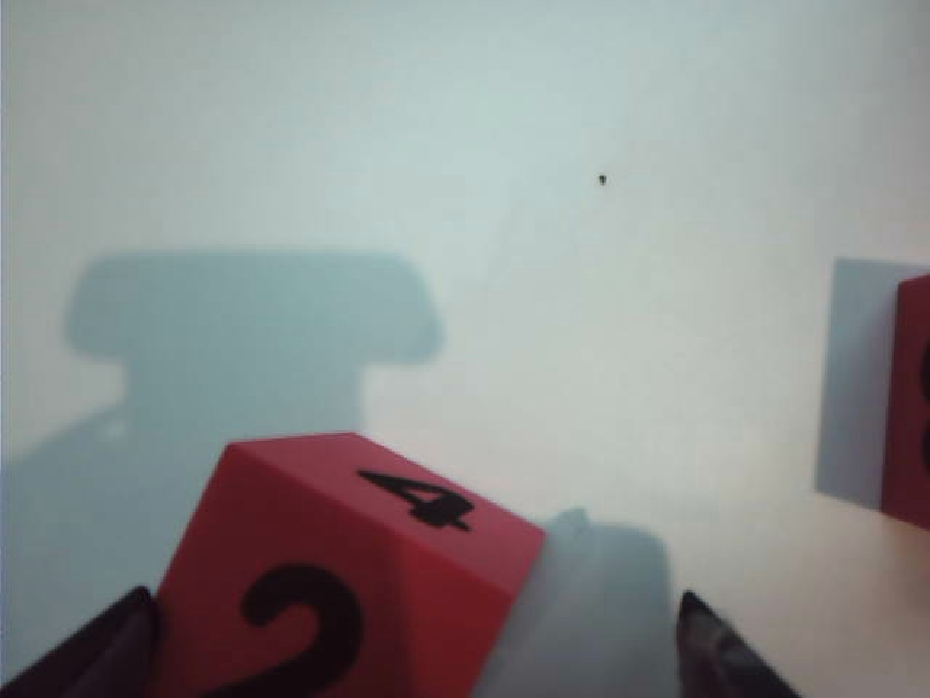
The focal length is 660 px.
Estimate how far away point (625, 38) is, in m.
0.150
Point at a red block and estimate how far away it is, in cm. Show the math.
Location: (334, 570)
Opposite edges: (170, 565), (531, 565)
Apparent size = 531 - 170 = 361 px
True size ≈ 5.8 cm
Distance = focal length × true size / apparent size = 660 × 5.8 / 361 = 10.6 cm
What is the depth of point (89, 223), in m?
0.158
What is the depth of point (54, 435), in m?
0.156
